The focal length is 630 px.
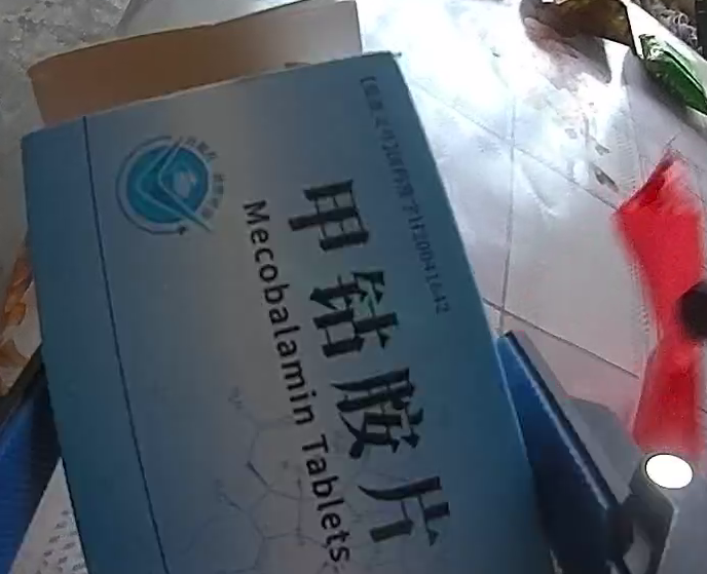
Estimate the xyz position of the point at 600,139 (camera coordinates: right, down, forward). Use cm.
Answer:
(15.0, -8.3, 35.1)

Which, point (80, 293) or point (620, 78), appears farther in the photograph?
point (620, 78)

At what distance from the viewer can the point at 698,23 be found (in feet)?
4.224

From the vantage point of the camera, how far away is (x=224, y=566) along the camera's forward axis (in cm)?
8.6

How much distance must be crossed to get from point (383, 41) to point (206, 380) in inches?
9.65

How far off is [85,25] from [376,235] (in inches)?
35.72

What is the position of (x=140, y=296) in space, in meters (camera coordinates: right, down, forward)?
(-0.034, 0.002, 0.097)

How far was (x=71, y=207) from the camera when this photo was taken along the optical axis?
0.326ft

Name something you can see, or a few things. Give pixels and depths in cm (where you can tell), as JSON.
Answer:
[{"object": "blue medicine box", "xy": [289, 396], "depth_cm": 9.4}, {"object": "table", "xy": [484, 129], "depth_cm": 29.9}, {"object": "green packet", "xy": [674, 73], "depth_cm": 42.7}, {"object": "red wrapper", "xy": [664, 304]}]

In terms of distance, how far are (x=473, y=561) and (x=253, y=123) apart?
0.266 feet

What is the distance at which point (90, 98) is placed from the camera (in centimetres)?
13.9

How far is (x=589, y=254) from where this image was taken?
294mm

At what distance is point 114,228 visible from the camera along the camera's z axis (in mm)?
99

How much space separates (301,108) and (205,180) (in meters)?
0.022

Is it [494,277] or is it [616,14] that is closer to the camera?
[494,277]

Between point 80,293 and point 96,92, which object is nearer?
point 80,293

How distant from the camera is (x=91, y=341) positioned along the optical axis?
9.4 cm

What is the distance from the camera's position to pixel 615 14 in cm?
40.0
